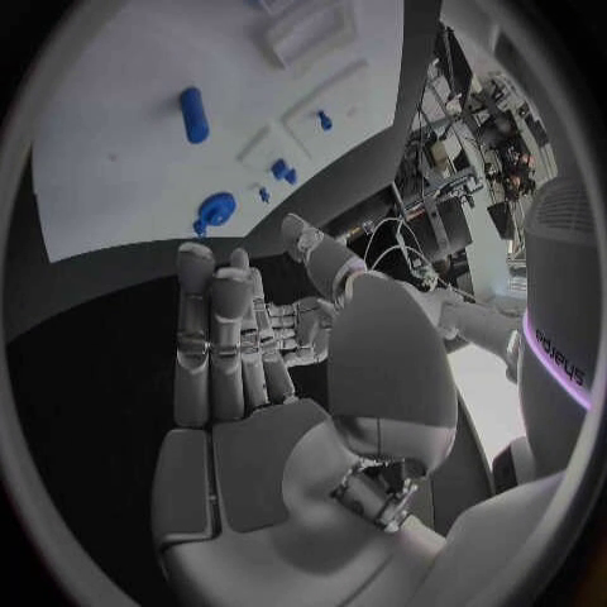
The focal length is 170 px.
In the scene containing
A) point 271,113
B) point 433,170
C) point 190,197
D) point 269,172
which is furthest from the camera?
point 433,170

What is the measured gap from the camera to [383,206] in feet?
4.06

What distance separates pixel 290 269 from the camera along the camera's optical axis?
4.964 feet

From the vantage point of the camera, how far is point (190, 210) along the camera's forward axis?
0.21m

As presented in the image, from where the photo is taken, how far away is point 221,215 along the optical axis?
0.780ft

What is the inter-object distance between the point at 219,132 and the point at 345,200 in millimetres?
537

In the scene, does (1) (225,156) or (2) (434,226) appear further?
(2) (434,226)

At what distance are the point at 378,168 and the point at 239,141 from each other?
0.43 metres

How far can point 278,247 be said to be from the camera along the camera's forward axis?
0.72 metres

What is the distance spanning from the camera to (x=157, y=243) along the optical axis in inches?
8.76

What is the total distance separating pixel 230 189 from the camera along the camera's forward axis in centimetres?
22.3

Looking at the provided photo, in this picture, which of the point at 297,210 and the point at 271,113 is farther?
the point at 297,210

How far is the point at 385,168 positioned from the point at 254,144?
44.7 cm

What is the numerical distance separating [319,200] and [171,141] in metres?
0.42

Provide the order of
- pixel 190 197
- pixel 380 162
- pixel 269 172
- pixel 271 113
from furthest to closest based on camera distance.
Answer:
pixel 380 162 > pixel 269 172 > pixel 190 197 > pixel 271 113

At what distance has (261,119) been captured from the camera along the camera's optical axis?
14.0 cm

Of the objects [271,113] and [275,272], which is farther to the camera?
[275,272]

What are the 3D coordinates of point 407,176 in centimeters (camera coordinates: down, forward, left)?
(-73.6, 96.1, -79.6)

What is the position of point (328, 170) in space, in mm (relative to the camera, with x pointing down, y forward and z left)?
(-230, 324, -64)

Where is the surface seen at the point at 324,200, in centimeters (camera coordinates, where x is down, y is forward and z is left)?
(-25.2, 48.6, -7.9)

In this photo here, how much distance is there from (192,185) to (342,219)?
4.130 feet

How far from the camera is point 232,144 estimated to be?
15.3cm

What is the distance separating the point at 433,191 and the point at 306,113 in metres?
1.29
